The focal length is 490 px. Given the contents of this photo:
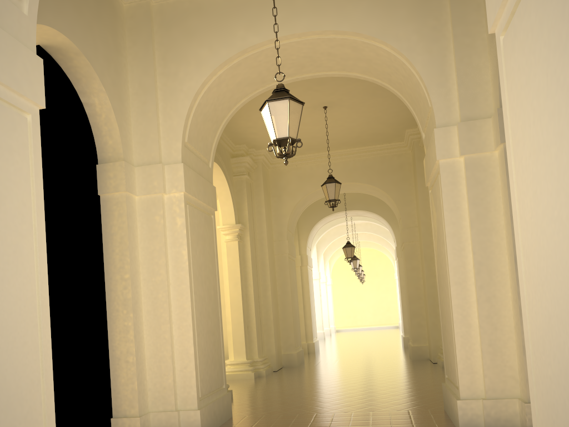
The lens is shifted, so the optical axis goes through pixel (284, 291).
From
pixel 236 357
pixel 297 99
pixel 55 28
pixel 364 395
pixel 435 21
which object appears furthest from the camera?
pixel 236 357

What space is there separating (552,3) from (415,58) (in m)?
4.51

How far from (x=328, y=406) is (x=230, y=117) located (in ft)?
17.5

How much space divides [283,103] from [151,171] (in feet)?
9.12

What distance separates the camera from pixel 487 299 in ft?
20.3

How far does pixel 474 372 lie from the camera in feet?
20.6

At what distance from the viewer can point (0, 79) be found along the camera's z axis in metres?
3.61

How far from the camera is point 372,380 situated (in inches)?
444

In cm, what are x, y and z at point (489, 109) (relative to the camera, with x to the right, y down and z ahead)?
(264, -233, 626)

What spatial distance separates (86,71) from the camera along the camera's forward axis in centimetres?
632

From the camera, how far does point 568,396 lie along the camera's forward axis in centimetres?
261

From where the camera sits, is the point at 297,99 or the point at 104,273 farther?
the point at 104,273

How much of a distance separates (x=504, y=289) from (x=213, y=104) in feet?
16.9

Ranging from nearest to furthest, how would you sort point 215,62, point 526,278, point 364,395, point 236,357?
point 526,278 < point 215,62 < point 364,395 < point 236,357

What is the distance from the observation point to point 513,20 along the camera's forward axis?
3.01 meters

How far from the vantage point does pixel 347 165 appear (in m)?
15.2

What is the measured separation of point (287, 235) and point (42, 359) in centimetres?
1206

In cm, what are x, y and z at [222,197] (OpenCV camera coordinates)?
(-170, -257, 1336)

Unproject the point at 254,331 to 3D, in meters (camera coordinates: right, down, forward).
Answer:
(-0.84, 1.13, 13.76)

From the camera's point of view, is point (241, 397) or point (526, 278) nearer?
point (526, 278)

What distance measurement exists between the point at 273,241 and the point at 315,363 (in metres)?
4.19

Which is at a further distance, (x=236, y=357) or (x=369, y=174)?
(x=369, y=174)

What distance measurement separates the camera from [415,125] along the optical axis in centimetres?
1342
